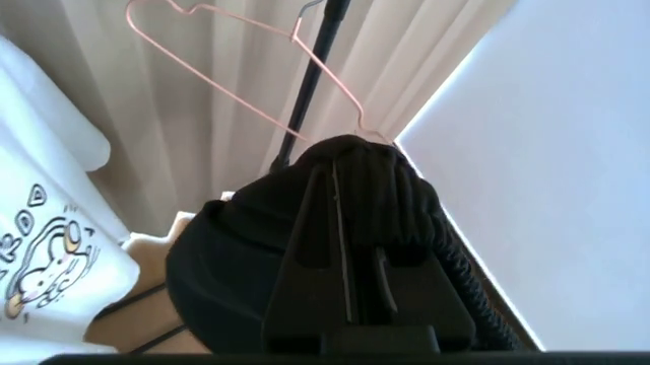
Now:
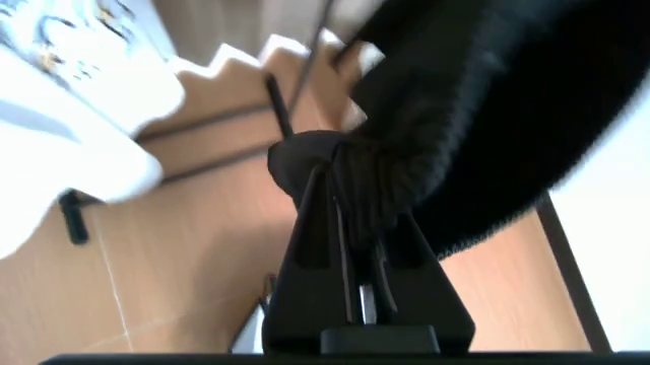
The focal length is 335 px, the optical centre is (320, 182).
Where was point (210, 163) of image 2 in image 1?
[170, 329]
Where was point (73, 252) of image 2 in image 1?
out of view
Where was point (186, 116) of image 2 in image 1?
[142, 283]
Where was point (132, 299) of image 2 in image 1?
out of view
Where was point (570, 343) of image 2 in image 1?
out of view
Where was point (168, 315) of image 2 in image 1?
out of view
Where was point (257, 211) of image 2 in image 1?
out of view
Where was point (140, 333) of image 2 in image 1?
out of view
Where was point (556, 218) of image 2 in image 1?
[510, 310]
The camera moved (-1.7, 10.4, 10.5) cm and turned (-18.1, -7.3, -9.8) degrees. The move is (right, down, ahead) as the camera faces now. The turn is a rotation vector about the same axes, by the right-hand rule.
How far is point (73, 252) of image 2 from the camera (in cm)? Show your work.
In image 1: out of view, so can't triangulate
Depth ≈ 103.5 cm
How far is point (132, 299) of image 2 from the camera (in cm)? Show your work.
In image 1: out of view, so can't triangulate
Depth ≈ 105.0 cm
